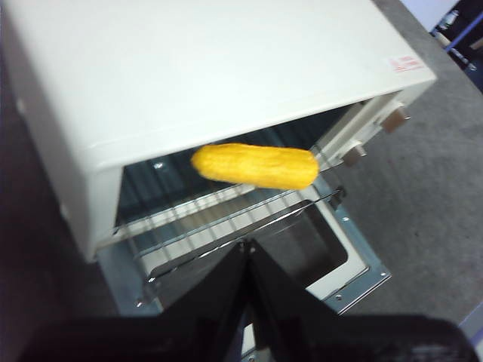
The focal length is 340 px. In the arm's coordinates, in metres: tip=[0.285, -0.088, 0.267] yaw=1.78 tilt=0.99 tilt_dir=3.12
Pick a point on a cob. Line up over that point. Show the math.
Cob: at (256, 167)
Going straight down, the gripper lands at: (160, 357)
Gap right in the image ≈ 0.046 m
Gap up in the image ≈ 0.133 m
Image right, in the arm's axes = (cos(yaw), sin(yaw)) = (cos(1.78), sin(1.78)) = (-0.208, 0.978)
Image up, in the arm's axes = (-sin(yaw), cos(yaw)) = (-0.978, -0.208)
Move = gap right × image right + gap up × image up = 0.046 × (-0.208, 0.978) + 0.133 × (-0.978, -0.208) = (-0.140, 0.017) m
Target = tip + move = (0.285, -0.088) + (-0.140, 0.017) = (0.145, -0.071) m
Length of the move = √((-0.140)² + 0.017²) = 0.141 m
Lined up before the move (within 0.02 m)? 0.141 ≥ 0.02, so no
